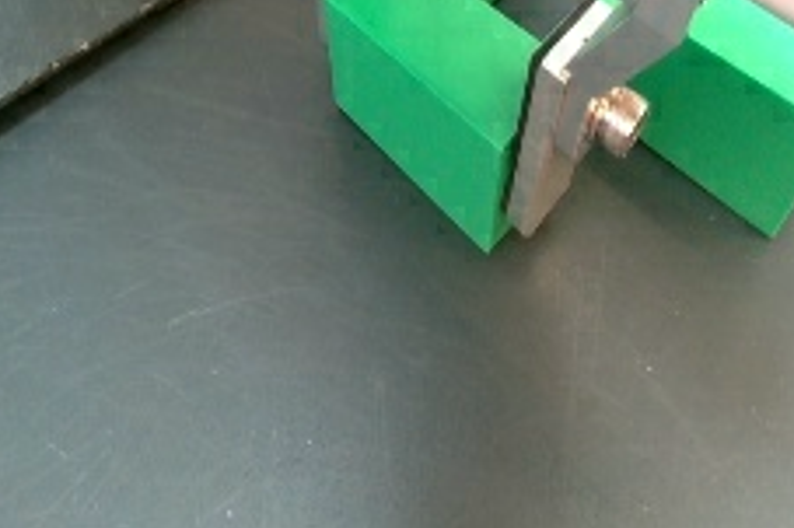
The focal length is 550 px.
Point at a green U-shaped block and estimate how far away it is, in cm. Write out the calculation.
Pixel: (424, 61)
Edges: (325, 0), (528, 36)
Apparent span = √((528 − 325)² + (36 − 0)²) = 206 px
True span ≈ 5.9 cm
Distance = focal length × true span ÷ apparent span = 550 × 5.9 ÷ 206 = 15.8 cm
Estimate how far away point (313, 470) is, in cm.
11.4
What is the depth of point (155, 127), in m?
0.167
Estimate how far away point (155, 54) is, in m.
0.185
